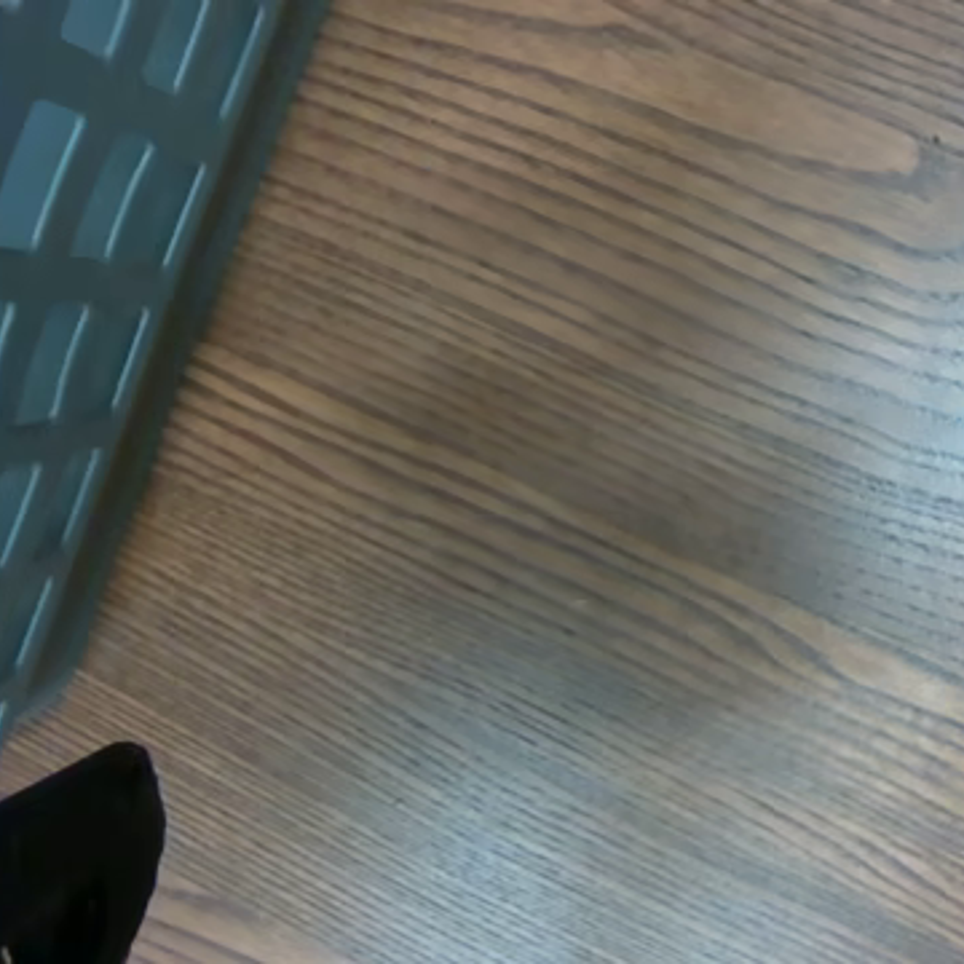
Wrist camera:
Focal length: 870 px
| depth reading for the grey plastic basket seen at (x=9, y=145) | 5.6 inches. |
| the grey plastic basket sideways correction | 3.9 inches to the left. |
